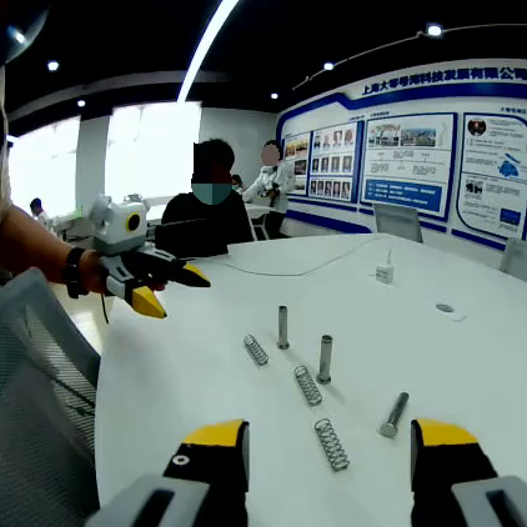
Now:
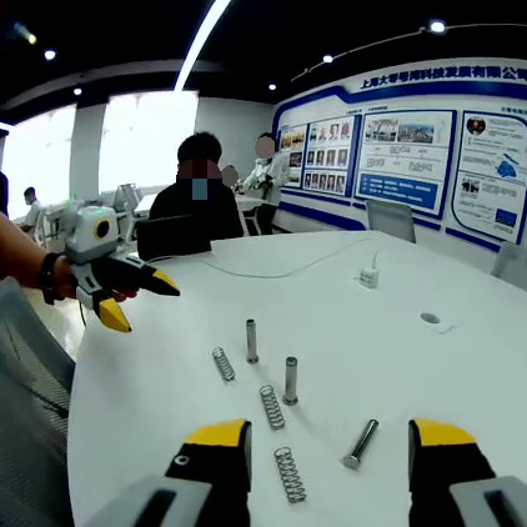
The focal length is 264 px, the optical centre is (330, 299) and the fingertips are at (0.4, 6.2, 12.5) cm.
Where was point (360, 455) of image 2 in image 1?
[396, 423]
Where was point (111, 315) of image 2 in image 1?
[146, 301]
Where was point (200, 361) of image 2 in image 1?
[230, 349]
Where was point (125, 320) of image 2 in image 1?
[160, 306]
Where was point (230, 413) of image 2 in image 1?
[263, 396]
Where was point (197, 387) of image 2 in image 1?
[229, 373]
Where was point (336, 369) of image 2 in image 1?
[363, 352]
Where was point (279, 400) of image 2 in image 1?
[314, 379]
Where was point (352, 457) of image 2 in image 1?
[390, 425]
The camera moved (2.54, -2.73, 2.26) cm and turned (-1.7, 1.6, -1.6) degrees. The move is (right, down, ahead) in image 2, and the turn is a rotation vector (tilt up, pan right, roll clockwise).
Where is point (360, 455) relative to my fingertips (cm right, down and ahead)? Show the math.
In image 1: (396, 423)
Lens distortion: too large to triangulate
Depth by eye ≈ 20.5 cm
Right of the camera ≈ 2.6 cm
Down from the camera ≈ 13.9 cm
From the fingertips = (right, down, depth) - fingertips = (2.6, 13.9, 20.5) - (0.4, 6.2, 12.5) = (2.2, 7.7, 8.0) cm
Would the fingertips close on that exact spot? no
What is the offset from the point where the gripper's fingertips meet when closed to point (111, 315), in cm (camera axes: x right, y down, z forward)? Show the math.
In image 1: (146, 301)
Lens distortion: too large to triangulate
Depth by eye ≈ 20.5 cm
Right of the camera ≈ -22.9 cm
Down from the camera ≈ 1.7 cm
From the fingertips = (right, down, depth) - fingertips = (-22.9, 1.7, 20.5) - (0.4, 6.2, 12.5) = (-23.3, -4.5, 8.0) cm
Would the fingertips close on that exact spot? no
